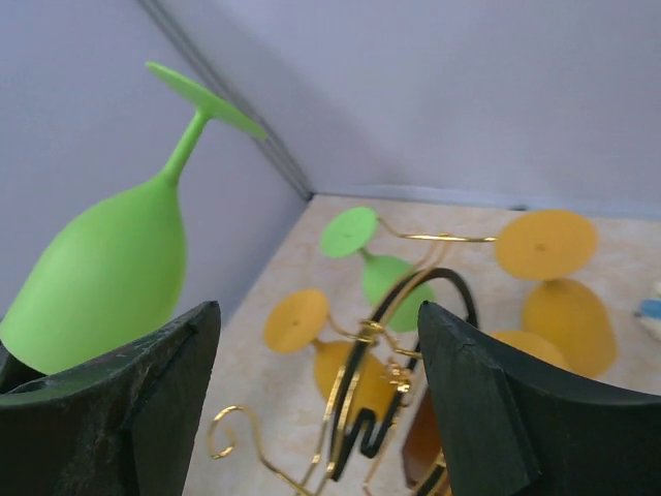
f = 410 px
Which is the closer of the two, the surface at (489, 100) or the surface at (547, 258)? The surface at (547, 258).
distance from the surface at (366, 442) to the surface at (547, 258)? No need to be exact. ~208 mm.
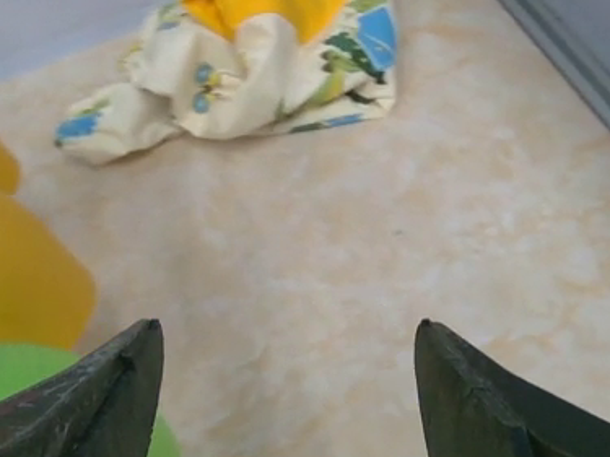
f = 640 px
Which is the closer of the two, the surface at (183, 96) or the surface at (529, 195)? The surface at (529, 195).
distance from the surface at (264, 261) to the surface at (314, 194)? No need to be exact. ~66 mm.
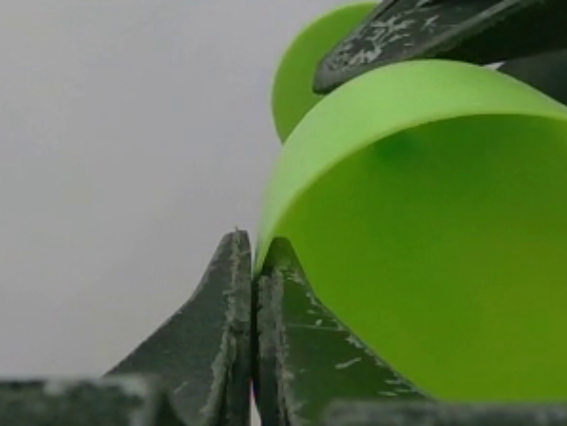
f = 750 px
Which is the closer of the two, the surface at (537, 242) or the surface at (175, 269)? The surface at (537, 242).
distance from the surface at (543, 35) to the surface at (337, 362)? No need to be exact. ~127 mm.
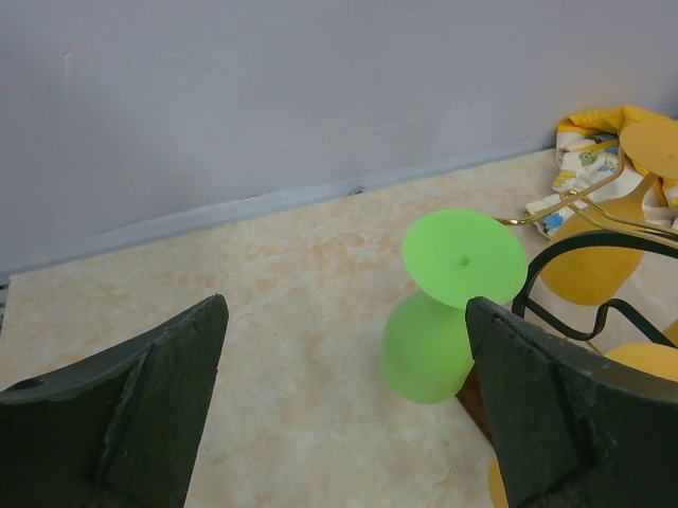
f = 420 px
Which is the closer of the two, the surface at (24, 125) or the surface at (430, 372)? The surface at (430, 372).
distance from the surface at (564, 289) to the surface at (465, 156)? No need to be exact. ~307 mm.
